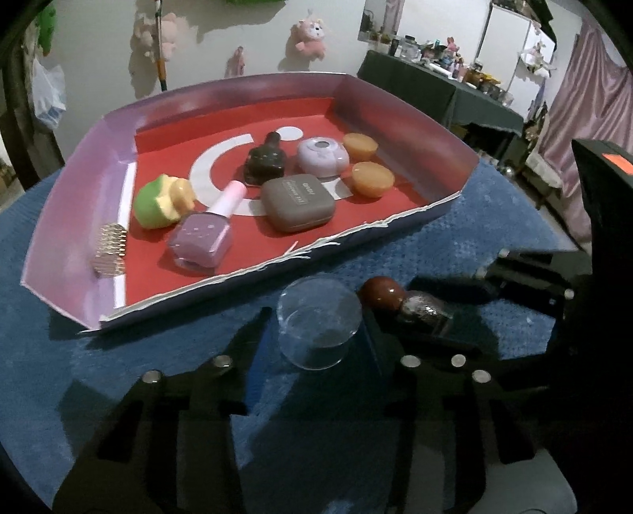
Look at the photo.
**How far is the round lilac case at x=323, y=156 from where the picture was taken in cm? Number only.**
19.8

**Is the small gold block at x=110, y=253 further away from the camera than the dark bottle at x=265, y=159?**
No.

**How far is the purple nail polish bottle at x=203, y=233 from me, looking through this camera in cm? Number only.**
13.4

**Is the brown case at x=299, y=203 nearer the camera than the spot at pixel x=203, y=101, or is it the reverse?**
brown case at x=299, y=203

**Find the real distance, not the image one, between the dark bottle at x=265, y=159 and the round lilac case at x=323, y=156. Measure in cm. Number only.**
4.9

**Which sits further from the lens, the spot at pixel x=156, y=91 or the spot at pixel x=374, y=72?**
spot at pixel x=374, y=72

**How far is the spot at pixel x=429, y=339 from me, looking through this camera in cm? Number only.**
10.6

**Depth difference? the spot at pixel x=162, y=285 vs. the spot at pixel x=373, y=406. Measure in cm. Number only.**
2.4

